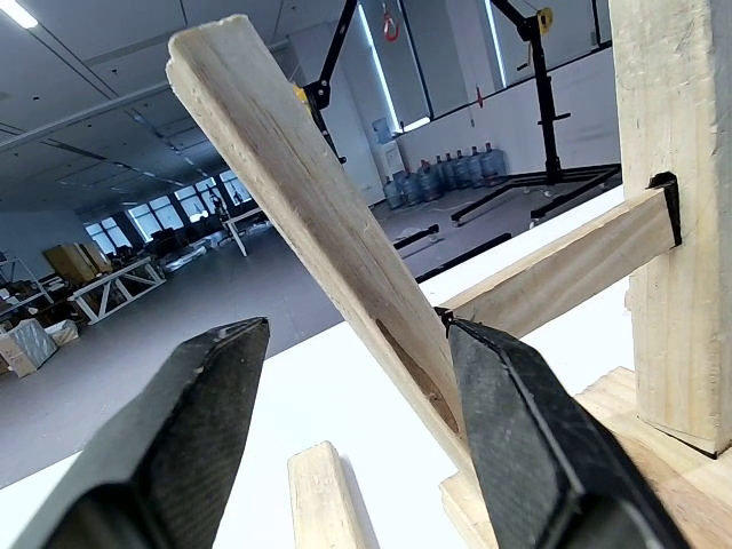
Q: From this vantage point, how far off is the spot at column 717, row 526? Tell me briefly.
A: Approximately 132 mm.
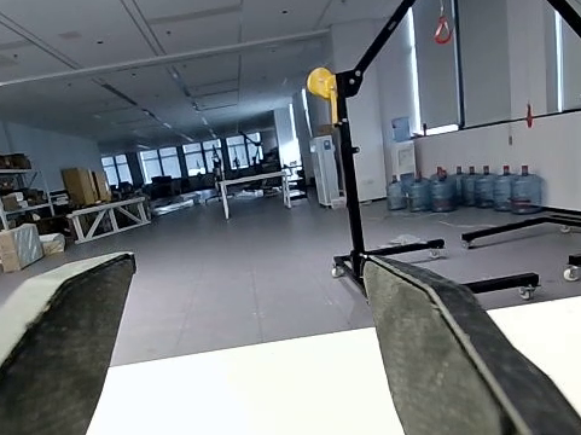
Q: From this vantage point, how far off is the spot at column 97, row 346? Tell me briefly.
A: Approximately 72 mm.
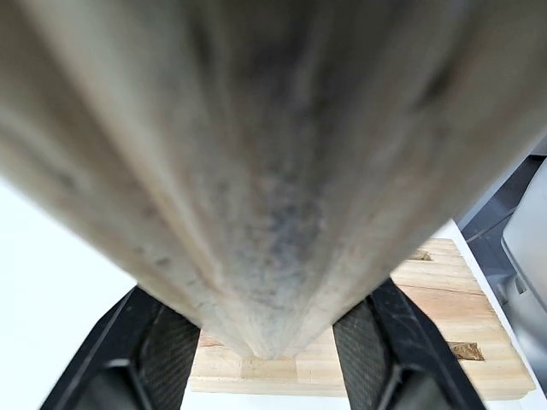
Q: From this vantage point, how far off is the spot at column 115, row 146? Tell me briefly.
A: Approximately 35 mm.
